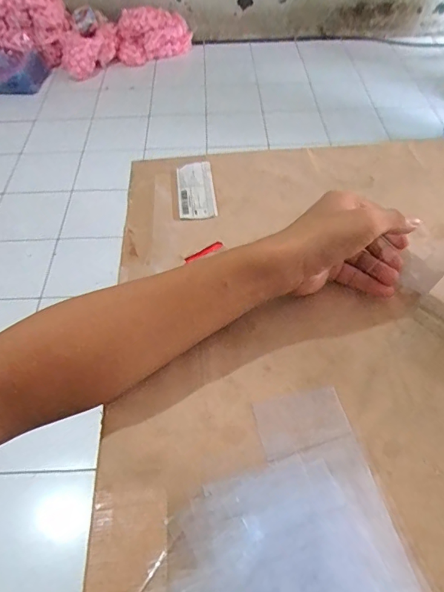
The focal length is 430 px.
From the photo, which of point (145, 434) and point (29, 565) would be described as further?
point (29, 565)

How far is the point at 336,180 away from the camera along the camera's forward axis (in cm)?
49.3

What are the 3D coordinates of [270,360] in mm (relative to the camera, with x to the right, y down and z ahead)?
(38, 50, 339)

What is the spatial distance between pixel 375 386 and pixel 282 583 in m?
0.148

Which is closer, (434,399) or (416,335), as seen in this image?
(434,399)

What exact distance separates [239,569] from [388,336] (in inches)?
8.04

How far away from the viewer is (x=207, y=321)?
327mm

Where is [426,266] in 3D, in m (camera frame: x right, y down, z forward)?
(0.189, -0.028, 0.401)

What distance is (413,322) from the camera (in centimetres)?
35.8

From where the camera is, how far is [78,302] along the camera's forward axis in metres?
0.314

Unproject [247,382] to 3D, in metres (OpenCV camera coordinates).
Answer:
(0.019, 0.065, 0.328)

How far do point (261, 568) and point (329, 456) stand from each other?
82mm

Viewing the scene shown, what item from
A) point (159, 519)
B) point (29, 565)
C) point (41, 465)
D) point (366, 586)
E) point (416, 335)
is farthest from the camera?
point (41, 465)

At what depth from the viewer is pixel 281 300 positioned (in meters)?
0.369

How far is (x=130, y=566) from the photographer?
0.258 metres

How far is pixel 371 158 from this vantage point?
1.707 ft

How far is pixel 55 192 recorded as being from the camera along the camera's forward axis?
2.214 meters

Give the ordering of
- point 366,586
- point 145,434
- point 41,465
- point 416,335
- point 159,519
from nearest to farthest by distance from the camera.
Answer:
1. point 366,586
2. point 159,519
3. point 145,434
4. point 416,335
5. point 41,465

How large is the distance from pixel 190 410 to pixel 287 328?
107mm

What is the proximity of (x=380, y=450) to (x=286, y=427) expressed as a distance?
64 millimetres

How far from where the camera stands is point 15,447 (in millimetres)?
1280

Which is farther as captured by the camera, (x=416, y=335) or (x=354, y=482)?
(x=416, y=335)

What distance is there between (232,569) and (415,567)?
105 millimetres
